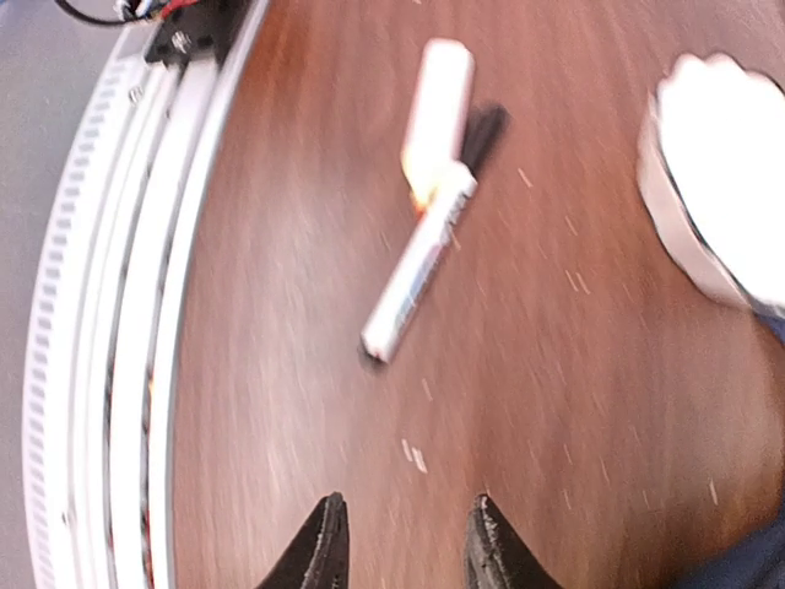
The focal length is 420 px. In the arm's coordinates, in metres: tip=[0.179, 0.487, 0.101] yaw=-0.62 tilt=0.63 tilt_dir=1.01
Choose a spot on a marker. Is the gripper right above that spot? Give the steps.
Marker: pixel (416, 271)
Where the gripper would land: (414, 456)
Error right in the picture ~ 0.003 m
Error up in the picture ~ 0.082 m
Picture right, in the arm's axes = (cos(yaw), sin(yaw)) = (cos(-0.62), sin(-0.62)) = (0.814, -0.581)
Picture up, in the arm's axes = (-sin(yaw), cos(yaw)) = (0.581, 0.814)
Move = error right * picture right + error up * picture up = 0.003 * (0.814, -0.581) + 0.082 * (0.581, 0.814) = (0.050, 0.065) m
Goal = tip + move = (0.179, 0.487) + (0.050, 0.065) = (0.229, 0.552) m
Distance to move = sqrt(0.050**2 + 0.065**2) = 0.082 m
Lined up (within 0.02 m)? 0.082 >= 0.02, so no
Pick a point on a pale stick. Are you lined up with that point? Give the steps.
Pale stick: pixel (436, 104)
Where the gripper would land: (414, 456)
Error right in the picture ~ 0.016 m
Error up in the picture ~ 0.167 m
Picture right, in the arm's axes = (cos(yaw), sin(yaw)) = (cos(-0.62), sin(-0.62)) = (0.814, -0.581)
Picture up, in the arm's axes = (-sin(yaw), cos(yaw)) = (0.581, 0.814)
Move = error right * picture right + error up * picture up = 0.016 * (0.814, -0.581) + 0.167 * (0.581, 0.814) = (0.110, 0.127) m
Goal = tip + move = (0.179, 0.487) + (0.110, 0.127) = (0.289, 0.614) m
Distance to move = sqrt(0.110**2 + 0.127**2) = 0.168 m
Lined up (within 0.02 m)? 0.168 >= 0.02, so no
